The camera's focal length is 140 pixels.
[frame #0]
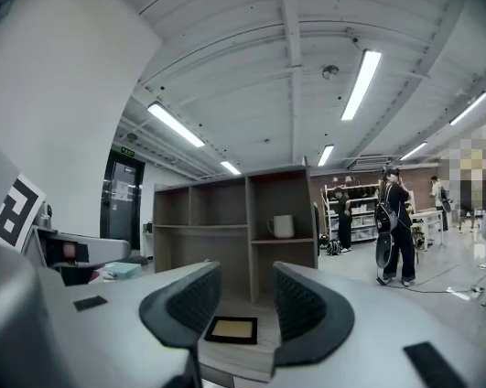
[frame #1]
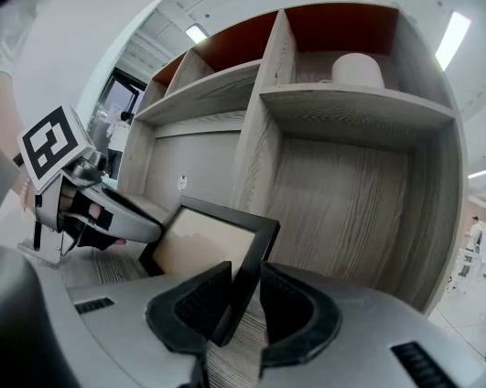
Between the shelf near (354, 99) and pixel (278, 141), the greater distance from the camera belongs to pixel (278, 141).
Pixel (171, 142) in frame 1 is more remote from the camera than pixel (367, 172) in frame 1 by 0.31 m.
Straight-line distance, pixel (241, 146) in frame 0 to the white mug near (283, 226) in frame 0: 3.14 m.
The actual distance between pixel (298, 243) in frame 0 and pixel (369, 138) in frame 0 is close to 3.77 m.
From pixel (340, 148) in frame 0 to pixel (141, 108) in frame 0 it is 4.66 m.
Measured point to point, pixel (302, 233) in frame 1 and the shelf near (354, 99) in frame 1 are 0.22 m apart.
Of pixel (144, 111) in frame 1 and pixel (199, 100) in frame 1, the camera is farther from pixel (144, 111) in frame 1.
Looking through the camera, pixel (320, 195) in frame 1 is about 0.23 m away.
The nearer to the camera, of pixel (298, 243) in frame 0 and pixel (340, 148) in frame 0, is pixel (298, 243) in frame 0.
